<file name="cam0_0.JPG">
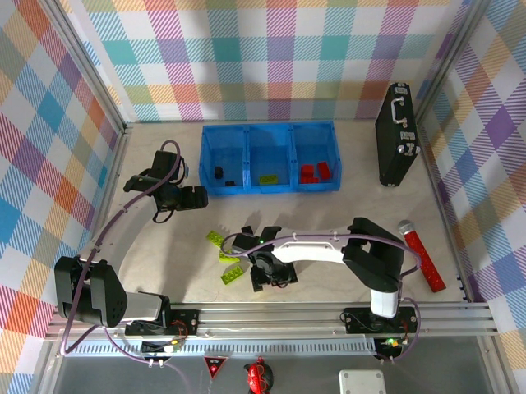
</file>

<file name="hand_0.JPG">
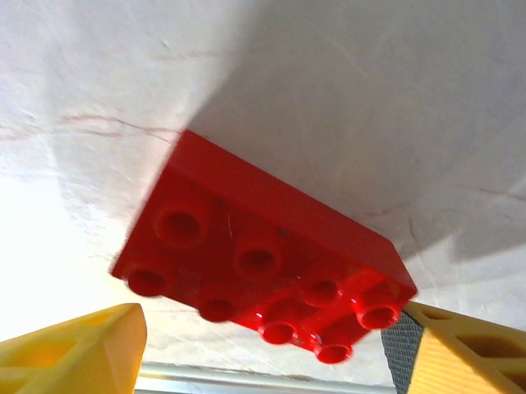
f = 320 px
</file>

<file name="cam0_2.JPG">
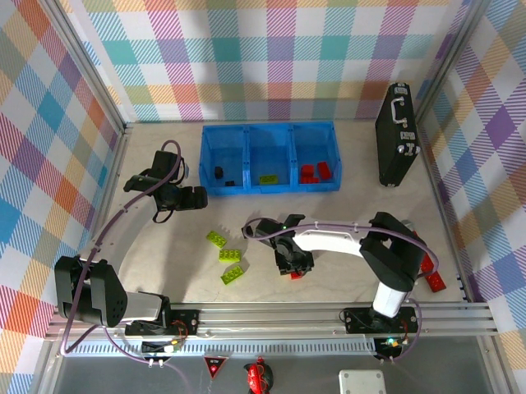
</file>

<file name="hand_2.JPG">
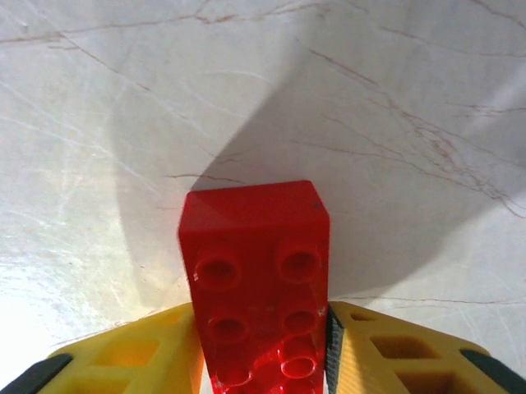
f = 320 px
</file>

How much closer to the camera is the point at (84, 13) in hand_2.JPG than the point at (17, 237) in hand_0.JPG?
0.026 m
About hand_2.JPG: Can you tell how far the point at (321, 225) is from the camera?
0.068 m
